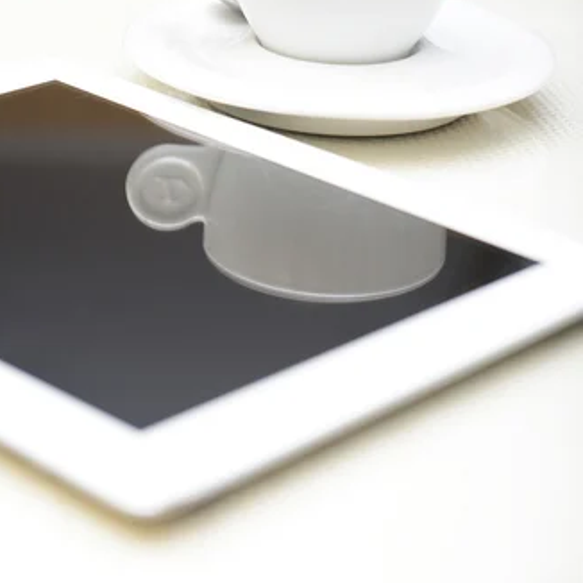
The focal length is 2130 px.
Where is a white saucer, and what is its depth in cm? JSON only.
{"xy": [342, 90], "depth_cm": 72.8}
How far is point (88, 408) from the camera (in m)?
0.54
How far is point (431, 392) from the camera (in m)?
0.57
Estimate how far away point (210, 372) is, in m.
0.55
